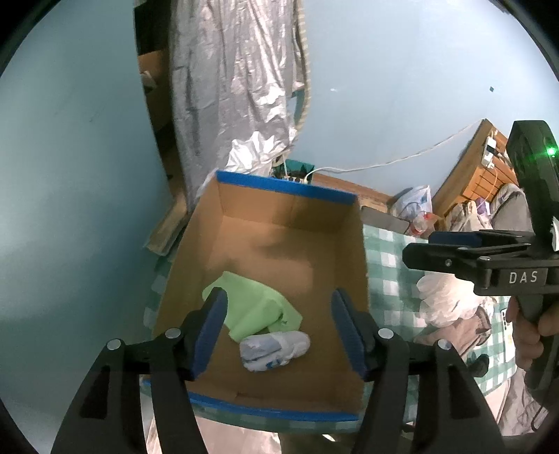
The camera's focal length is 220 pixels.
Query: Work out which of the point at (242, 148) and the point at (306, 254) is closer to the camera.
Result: The point at (306, 254).
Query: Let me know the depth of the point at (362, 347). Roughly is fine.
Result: Roughly 69 mm from the viewpoint.
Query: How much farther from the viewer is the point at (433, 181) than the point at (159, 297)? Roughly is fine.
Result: Around 891 mm, I think.
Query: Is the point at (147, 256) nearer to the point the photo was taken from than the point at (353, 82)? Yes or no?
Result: Yes.
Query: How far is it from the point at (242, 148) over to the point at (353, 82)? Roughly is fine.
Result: Roughly 868 mm in a straight line.
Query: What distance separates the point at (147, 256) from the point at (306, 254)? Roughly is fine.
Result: About 275 mm apart.
